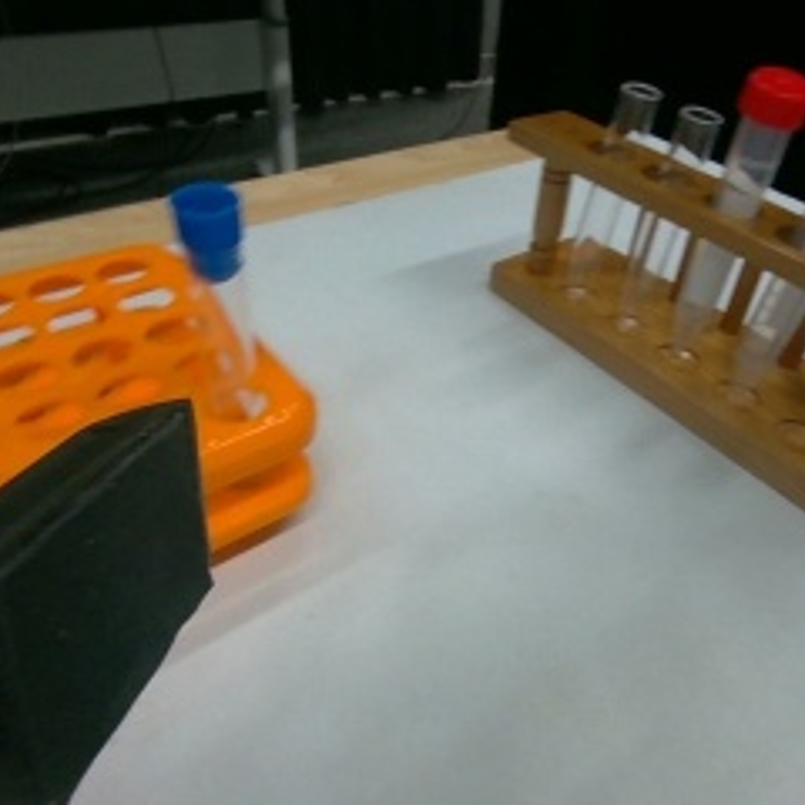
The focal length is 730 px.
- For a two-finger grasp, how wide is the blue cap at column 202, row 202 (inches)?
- Probably around 0.5 inches.
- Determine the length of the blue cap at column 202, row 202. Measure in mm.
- Roughly 23 millimeters.
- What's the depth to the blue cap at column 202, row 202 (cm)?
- Roughly 17.3 centimeters.
